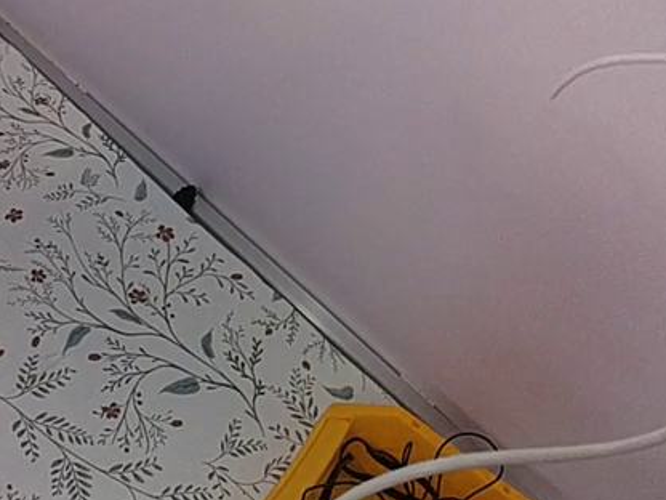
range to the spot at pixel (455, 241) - 40.5 cm
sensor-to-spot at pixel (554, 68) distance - 30.0 cm
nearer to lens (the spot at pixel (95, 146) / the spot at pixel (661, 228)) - The spot at pixel (661, 228)
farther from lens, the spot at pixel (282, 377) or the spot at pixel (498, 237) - The spot at pixel (282, 377)
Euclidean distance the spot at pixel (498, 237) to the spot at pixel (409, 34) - 15.4 cm
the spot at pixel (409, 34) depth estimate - 34.6 cm
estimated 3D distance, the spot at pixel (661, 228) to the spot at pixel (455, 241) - 15.5 cm
